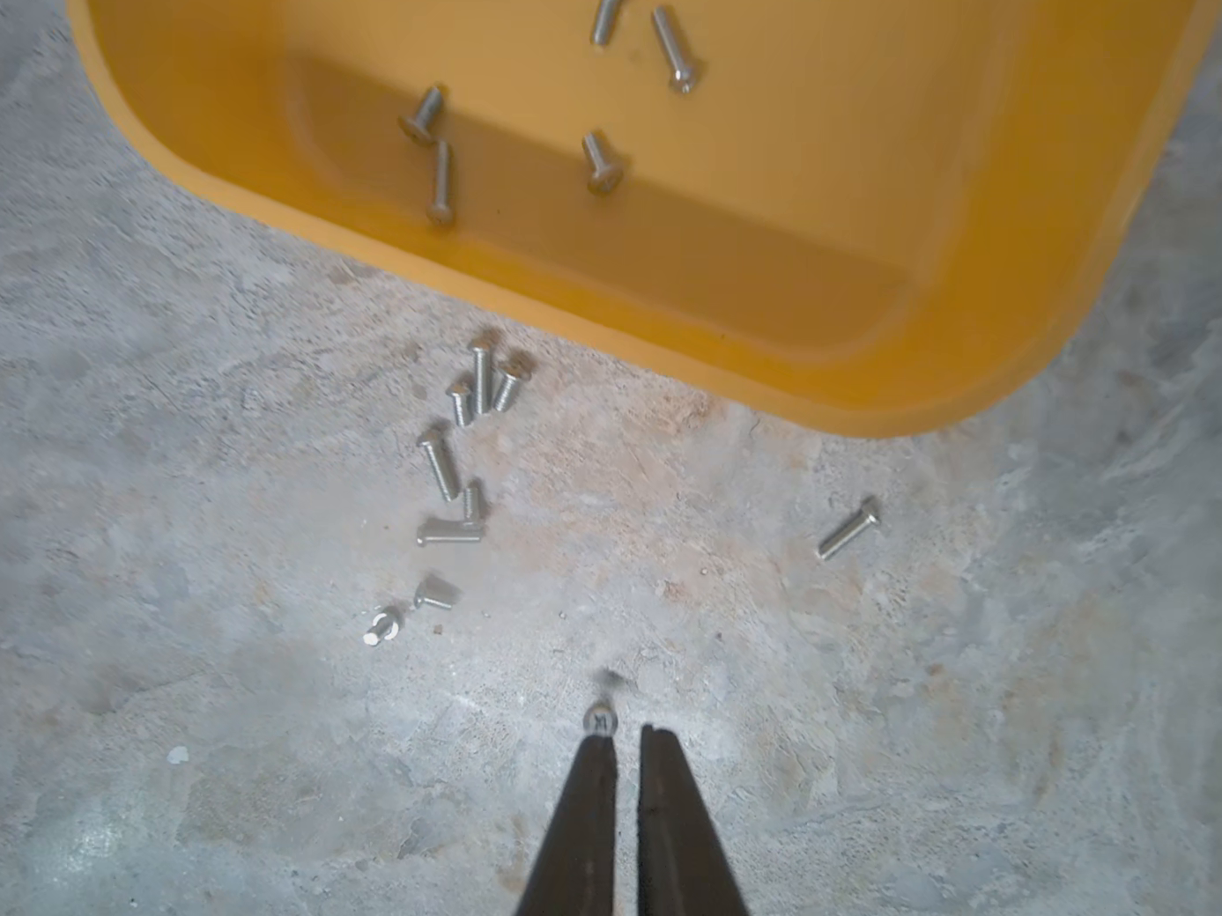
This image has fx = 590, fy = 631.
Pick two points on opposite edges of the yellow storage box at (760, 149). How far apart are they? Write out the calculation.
Real size ≈ 23.1 cm
Opposite edges: (137, 149), (1162, 149)
Size in pixels = 1162 - 137 = 1025 px
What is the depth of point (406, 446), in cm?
21.4
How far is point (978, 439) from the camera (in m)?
0.197
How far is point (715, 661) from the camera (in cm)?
21.2
